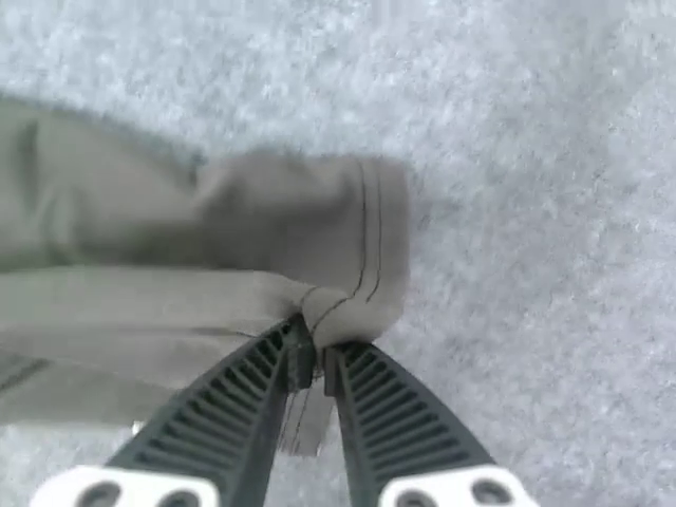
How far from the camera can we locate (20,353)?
18.3cm

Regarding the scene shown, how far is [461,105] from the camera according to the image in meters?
0.223

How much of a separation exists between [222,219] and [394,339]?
101 mm

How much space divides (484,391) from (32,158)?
0.229 meters

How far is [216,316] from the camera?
18.2cm

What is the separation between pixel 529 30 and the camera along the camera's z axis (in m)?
0.223

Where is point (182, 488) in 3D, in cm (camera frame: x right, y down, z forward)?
(-2.4, 3.4, 7.0)

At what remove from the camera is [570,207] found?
240 millimetres

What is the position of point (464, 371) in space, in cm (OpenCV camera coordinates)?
(5.9, 6.0, 24.3)

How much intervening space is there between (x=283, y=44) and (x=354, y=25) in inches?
1.28

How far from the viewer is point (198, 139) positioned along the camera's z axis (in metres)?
0.207

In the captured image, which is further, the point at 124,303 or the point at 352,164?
the point at 352,164

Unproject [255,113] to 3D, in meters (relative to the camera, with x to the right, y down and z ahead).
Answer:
(-0.041, -0.062, 0.209)

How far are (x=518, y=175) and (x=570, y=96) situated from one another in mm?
45

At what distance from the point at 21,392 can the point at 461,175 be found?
0.689 feet

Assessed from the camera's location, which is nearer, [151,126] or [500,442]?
[151,126]

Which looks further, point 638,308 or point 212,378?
point 638,308

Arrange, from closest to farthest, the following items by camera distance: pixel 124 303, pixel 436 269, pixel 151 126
pixel 124 303 < pixel 151 126 < pixel 436 269

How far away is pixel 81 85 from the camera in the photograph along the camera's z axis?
0.645 ft

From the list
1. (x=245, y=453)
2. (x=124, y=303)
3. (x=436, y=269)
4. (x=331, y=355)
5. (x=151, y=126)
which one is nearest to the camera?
(x=245, y=453)

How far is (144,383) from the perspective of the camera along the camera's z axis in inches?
7.71

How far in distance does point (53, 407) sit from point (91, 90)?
0.429 ft

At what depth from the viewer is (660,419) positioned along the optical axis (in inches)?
10.53
